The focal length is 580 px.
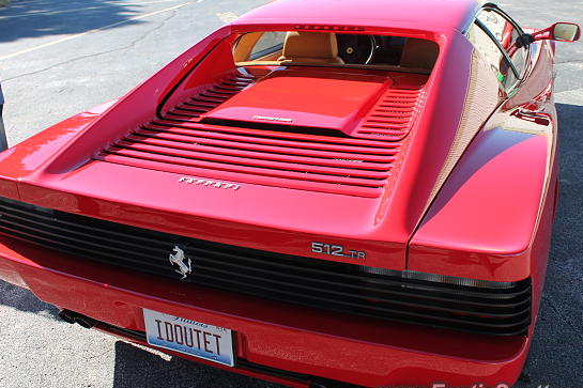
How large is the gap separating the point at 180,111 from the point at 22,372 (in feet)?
4.18

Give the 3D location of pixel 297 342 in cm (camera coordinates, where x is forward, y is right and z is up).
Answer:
(170, 2, -44)

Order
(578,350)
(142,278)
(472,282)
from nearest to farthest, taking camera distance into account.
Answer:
(472,282) → (142,278) → (578,350)

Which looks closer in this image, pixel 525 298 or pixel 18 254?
pixel 525 298

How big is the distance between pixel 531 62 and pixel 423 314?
224cm

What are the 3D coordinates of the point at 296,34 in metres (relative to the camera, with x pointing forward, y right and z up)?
(3.14, 0.03, 0.86)

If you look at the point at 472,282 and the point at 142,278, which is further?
the point at 142,278

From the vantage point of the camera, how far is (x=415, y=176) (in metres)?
1.80

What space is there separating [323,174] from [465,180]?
46 centimetres

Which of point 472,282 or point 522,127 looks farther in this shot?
point 522,127

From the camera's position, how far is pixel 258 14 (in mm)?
2922

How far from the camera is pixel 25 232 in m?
2.12

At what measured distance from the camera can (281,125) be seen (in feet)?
7.55

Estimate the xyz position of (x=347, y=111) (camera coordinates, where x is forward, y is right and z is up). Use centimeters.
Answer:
(236, 23, 33)

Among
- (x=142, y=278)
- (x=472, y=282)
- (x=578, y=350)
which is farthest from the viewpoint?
(x=578, y=350)

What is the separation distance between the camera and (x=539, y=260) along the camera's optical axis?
1.76m

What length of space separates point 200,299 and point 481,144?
43.6 inches

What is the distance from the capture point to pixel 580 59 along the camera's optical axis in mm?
6952

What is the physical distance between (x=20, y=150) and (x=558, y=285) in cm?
248

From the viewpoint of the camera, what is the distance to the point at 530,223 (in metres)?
1.62

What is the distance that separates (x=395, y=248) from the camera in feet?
5.10

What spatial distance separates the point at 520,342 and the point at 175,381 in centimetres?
135

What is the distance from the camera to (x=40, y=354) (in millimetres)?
2481
